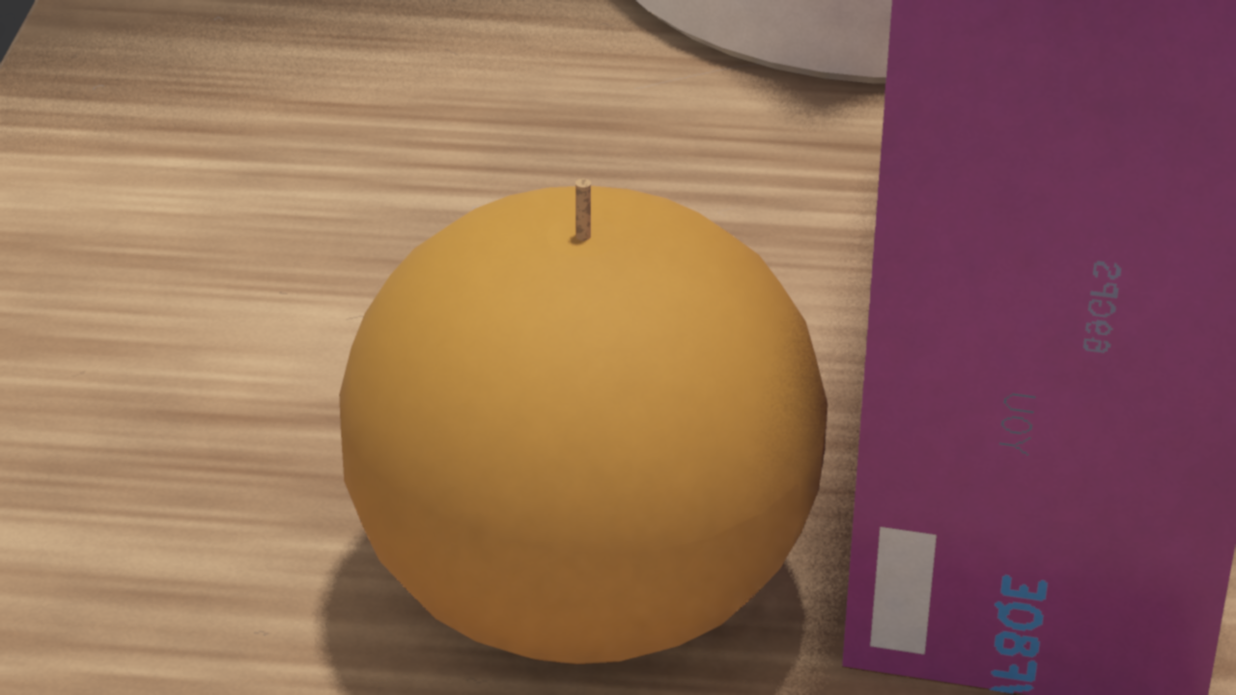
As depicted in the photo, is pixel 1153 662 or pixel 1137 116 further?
pixel 1153 662

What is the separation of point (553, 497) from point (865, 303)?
0.152m

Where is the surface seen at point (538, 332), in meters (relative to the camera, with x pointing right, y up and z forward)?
(-0.012, 0.002, 0.429)

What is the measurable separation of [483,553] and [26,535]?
0.358 feet

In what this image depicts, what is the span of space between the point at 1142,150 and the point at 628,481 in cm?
9.3

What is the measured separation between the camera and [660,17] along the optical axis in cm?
64.8

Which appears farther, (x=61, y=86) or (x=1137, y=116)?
(x=61, y=86)

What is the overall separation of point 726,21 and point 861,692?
0.213 metres

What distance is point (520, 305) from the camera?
43.2 cm

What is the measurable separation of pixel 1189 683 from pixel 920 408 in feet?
0.226

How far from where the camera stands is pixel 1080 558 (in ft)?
1.463

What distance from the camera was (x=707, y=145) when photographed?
61.0 centimetres

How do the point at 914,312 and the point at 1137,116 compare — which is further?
the point at 914,312

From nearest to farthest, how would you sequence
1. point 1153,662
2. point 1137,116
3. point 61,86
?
point 1137,116
point 1153,662
point 61,86

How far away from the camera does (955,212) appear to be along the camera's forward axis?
1.356ft

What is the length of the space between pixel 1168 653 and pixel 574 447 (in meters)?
0.108

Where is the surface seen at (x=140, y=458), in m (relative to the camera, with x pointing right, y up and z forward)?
(-0.090, -0.021, 0.518)

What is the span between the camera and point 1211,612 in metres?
0.447

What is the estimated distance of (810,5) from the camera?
62.0cm

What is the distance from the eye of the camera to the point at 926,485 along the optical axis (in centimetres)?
44.4

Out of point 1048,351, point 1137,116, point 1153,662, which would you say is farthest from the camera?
point 1153,662

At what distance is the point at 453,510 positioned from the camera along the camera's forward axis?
43.1cm

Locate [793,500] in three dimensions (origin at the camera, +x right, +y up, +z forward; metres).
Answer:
(0.028, -0.025, 0.446)
